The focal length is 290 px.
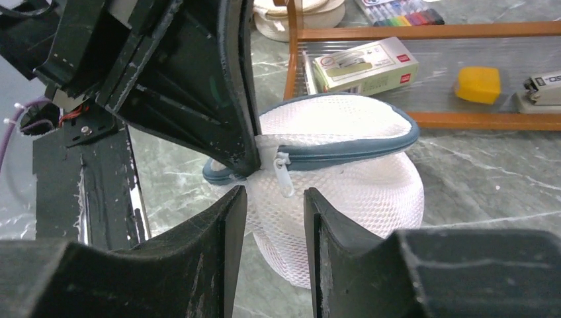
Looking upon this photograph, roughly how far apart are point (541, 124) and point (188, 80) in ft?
1.191

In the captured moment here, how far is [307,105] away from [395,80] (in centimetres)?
17.3

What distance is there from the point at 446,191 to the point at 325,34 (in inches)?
11.15

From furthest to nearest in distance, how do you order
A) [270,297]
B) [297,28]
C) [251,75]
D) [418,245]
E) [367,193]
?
1. [297,28]
2. [270,297]
3. [367,193]
4. [251,75]
5. [418,245]

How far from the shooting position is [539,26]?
0.407m

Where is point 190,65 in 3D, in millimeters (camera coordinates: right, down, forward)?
(-42, -40, 126)

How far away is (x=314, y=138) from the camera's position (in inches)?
6.20

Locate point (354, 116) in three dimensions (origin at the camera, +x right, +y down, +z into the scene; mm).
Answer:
(50, -30, 211)

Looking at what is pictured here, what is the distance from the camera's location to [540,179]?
29.6 cm

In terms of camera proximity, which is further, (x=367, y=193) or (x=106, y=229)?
(x=106, y=229)

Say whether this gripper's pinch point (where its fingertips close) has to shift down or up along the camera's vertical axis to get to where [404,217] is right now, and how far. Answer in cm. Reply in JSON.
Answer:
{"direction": "down", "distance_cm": 2.2}

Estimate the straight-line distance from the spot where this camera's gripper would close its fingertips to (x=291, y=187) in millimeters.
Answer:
12

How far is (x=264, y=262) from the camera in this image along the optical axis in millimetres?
278

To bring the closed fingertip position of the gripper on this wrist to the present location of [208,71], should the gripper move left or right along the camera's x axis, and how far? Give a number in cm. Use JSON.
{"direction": "left", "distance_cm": 2.9}

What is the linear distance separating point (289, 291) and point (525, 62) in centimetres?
42.7

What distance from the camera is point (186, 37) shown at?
0.386ft

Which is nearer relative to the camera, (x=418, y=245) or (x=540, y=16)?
(x=418, y=245)

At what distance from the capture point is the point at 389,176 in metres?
0.195

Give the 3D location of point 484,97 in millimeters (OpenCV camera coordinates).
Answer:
(229, -70, 327)

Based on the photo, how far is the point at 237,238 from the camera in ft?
0.411

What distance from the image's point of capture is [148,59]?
0.114 m

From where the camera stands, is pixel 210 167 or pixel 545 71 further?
pixel 545 71

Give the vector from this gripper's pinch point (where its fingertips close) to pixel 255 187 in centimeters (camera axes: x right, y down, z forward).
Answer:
(-1.3, -0.1, 2.5)

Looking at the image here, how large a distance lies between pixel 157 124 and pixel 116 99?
0.076 ft

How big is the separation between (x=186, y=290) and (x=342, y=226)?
0.157 ft

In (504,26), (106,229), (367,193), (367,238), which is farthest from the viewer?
(504,26)

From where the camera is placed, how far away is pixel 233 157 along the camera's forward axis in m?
0.162
